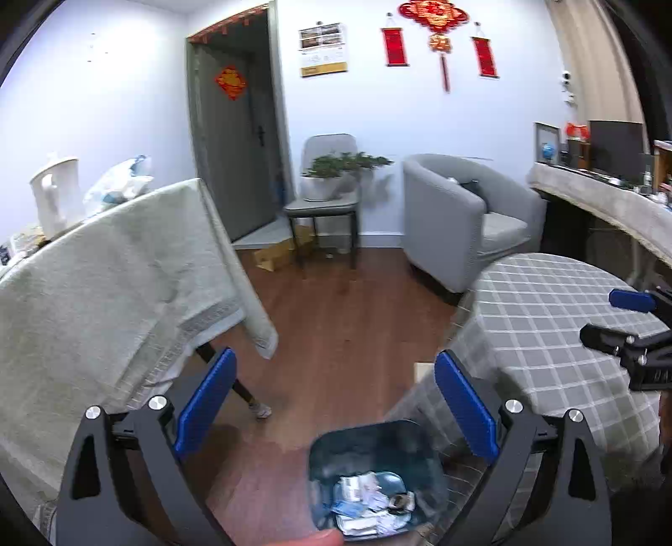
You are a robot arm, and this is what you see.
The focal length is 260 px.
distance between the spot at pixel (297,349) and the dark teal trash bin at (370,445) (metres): 0.60
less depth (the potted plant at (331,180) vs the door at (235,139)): potted plant
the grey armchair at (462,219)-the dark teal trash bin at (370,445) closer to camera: dark teal trash bin
